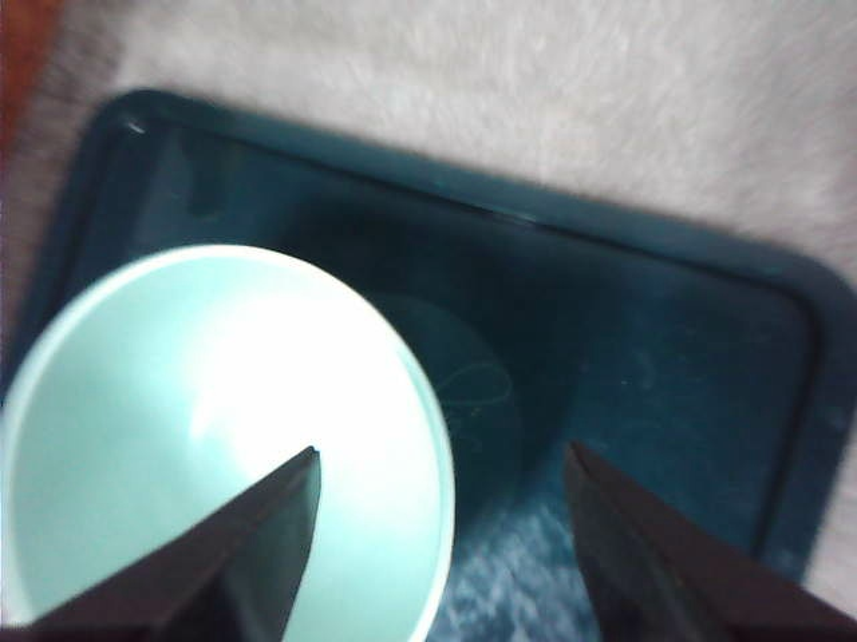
In the photo, does the teal bowl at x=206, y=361 appear to the left of the hand? Yes or no?
Answer:
yes
Along the gripper's forward direction, how far do the fingertips have left to the dark green tray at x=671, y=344, in meters? Just the number.
Answer:
0.055
what correction lines the end effector up with the dark green tray? horizontal and vertical
Give it in meters. Just the number. Positive means left and up.
Answer:
[-0.066, 0.002]
